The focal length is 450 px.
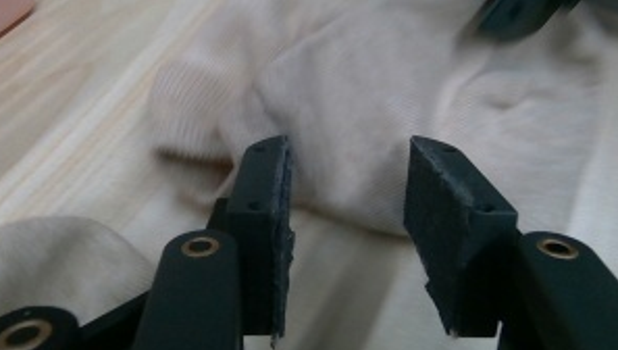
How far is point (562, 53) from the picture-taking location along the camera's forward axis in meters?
0.150

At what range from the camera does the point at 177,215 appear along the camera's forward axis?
0.123m

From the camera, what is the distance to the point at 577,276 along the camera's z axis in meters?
0.062

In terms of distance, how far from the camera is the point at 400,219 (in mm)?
105

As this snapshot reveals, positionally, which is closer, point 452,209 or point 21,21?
point 452,209

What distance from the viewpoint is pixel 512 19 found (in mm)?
123

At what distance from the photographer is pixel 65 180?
0.126m

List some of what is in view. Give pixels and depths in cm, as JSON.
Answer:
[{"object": "sock", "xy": [390, 92], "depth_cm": 11.3}]

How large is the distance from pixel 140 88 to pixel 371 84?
0.242 feet

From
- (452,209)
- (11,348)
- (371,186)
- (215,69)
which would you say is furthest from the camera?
(215,69)

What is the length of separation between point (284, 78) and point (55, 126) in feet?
0.237

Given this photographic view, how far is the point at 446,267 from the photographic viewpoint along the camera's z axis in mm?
78

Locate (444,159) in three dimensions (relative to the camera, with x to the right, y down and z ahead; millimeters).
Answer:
(26, -3, 86)

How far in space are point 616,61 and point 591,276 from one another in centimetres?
12.1

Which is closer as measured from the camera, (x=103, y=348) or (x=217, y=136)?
(x=103, y=348)

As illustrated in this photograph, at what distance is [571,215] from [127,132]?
0.129 meters

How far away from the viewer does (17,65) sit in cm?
14.2

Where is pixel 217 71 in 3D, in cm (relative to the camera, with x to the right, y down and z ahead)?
(-2.5, -2.9, 12.4)
